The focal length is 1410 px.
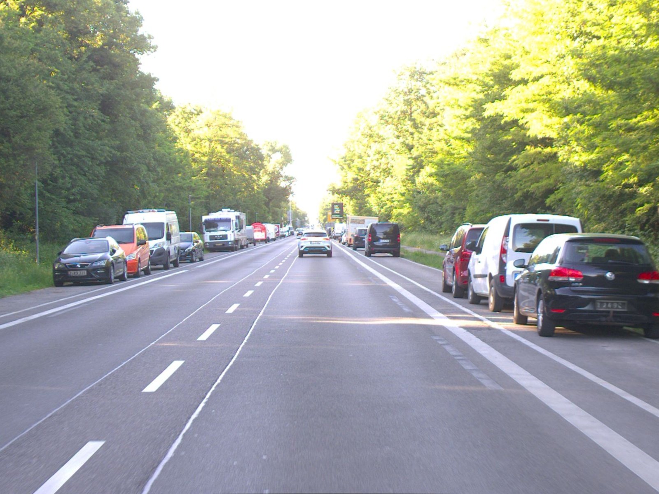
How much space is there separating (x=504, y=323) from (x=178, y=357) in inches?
285

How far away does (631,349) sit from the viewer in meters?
17.7

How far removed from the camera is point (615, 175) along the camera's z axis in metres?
44.2

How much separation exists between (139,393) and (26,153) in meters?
40.8

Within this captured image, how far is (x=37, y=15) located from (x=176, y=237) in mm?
20282

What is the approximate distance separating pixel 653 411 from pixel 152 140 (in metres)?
69.1

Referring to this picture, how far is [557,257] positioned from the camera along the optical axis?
20651 millimetres

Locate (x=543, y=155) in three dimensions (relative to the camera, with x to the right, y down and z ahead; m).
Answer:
(9.10, -3.88, 60.07)

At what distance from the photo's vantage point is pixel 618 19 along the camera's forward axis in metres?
45.4

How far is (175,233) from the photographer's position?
58.8m

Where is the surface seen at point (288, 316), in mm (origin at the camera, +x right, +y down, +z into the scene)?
(-674, 1138, 23220)

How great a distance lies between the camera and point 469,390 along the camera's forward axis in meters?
13.0

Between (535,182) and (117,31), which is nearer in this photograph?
(535,182)

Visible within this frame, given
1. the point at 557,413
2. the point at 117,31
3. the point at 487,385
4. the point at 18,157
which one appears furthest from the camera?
the point at 117,31

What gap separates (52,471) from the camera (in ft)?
28.5

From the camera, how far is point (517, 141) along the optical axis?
67.4m

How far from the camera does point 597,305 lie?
1912 cm

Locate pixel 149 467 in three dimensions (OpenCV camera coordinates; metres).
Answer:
(-1.12, 1.37, 8.78)

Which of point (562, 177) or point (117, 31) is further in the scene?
point (117, 31)

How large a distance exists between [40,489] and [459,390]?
5.76 metres

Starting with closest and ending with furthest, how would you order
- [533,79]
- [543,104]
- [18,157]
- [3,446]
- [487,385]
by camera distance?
[3,446] → [487,385] → [18,157] → [543,104] → [533,79]

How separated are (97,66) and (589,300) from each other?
57487mm

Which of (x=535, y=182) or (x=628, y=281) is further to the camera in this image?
(x=535, y=182)
